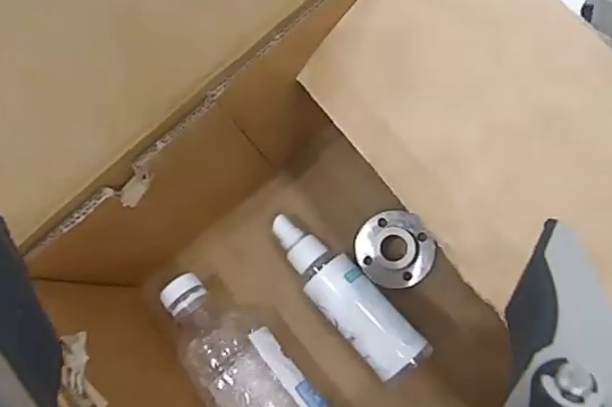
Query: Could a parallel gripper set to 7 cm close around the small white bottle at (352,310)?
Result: Yep
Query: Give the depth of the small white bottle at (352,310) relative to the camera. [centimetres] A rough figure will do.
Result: Roughly 36 cm from the viewpoint.
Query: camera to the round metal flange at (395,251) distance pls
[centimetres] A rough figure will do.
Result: Depth: 38 cm.
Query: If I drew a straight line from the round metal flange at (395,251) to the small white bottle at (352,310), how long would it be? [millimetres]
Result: Close to 54 mm.
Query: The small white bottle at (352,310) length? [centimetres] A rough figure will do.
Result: Roughly 14 cm at its longest.
